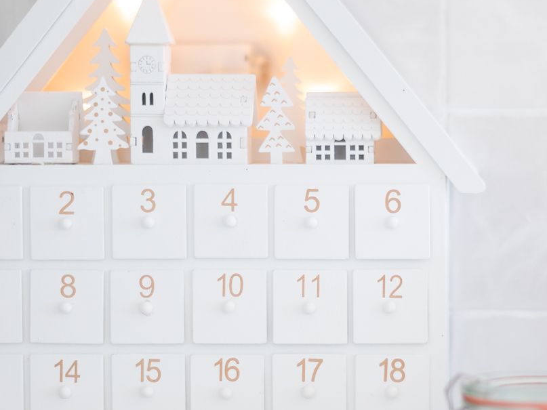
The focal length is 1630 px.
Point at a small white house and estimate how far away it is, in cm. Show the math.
Position in the image: (181, 101)
Edges: (131, 28), (224, 160)
Size in pixels = sqrt((224 - 131)^2 + (160 - 28)^2) = 161 px
Actual size ≈ 8.1 cm
Distance from the camera = focal length * actual size / size in pixels = 1630 * 8.1 / 161 = 82.0 cm
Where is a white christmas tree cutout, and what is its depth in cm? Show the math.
Position in the image: (104, 107)
Edges: (103, 162), (105, 30)
Size in pixels = sqrt((105 - 103)^2 + (162 - 30)^2) = 132 px
Actual size ≈ 6.6 cm
Distance from the camera = focal length * actual size / size in pixels = 1630 * 6.6 / 132 = 81.5 cm
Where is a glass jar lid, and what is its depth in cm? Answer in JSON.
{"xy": [541, 394], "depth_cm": 70.5}
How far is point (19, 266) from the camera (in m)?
0.804
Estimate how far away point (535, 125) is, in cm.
84.6
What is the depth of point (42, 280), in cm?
80.3
